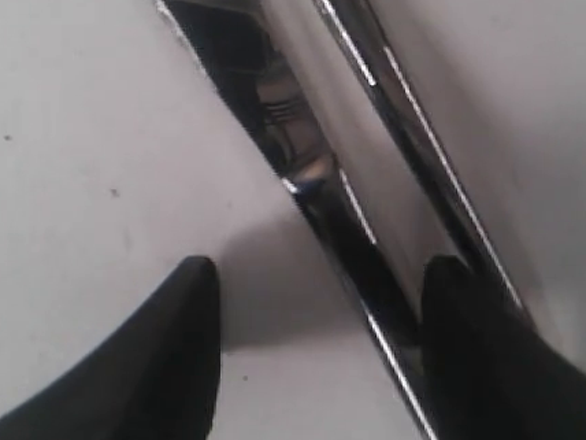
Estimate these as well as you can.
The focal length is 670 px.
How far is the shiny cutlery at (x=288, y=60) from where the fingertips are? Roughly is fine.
Approximately 4 centimeters.

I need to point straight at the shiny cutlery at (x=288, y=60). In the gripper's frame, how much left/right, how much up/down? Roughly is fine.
Left: 1 centimeter, up: 4 centimeters.

